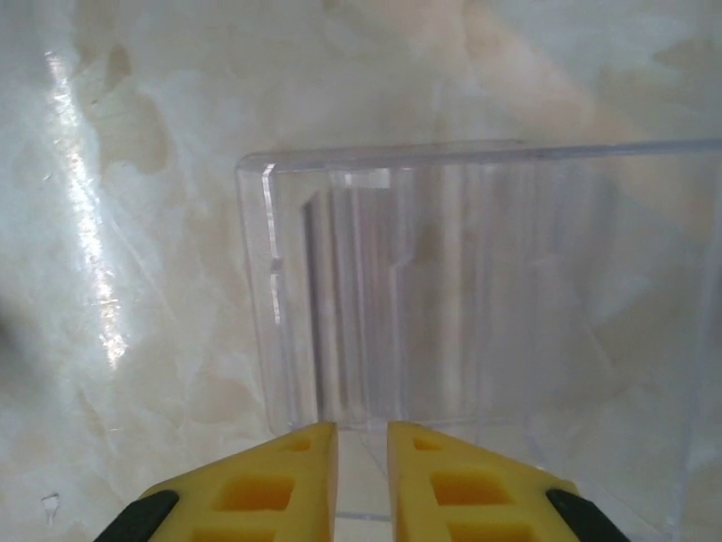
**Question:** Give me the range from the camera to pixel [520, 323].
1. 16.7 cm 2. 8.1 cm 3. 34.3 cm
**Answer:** 1.

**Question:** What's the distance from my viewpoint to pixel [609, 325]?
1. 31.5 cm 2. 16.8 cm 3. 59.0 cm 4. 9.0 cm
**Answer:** 2.

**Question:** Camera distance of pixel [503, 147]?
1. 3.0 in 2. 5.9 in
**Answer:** 2.

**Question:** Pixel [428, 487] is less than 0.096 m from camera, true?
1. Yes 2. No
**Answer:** 1.

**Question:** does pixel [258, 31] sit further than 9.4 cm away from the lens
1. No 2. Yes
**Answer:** 2.

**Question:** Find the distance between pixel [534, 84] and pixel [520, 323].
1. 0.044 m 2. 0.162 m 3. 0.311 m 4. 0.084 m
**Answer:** 4.

